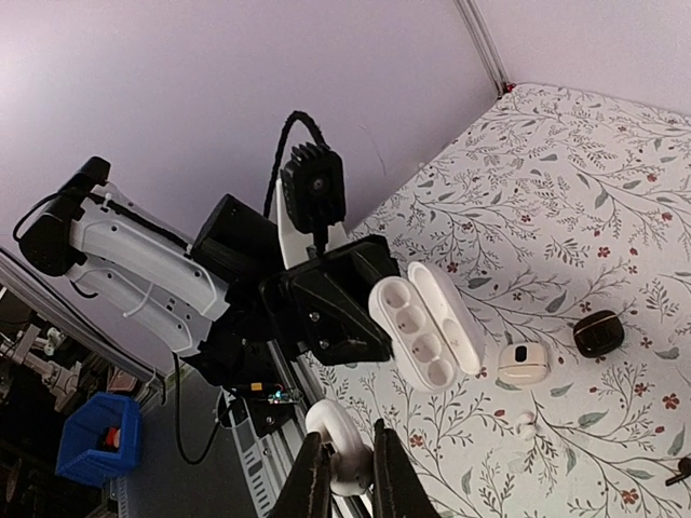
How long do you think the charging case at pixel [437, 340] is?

about 60 millimeters

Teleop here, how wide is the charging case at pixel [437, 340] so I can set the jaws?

about 41 millimeters

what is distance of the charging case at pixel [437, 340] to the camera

about 178 millimeters

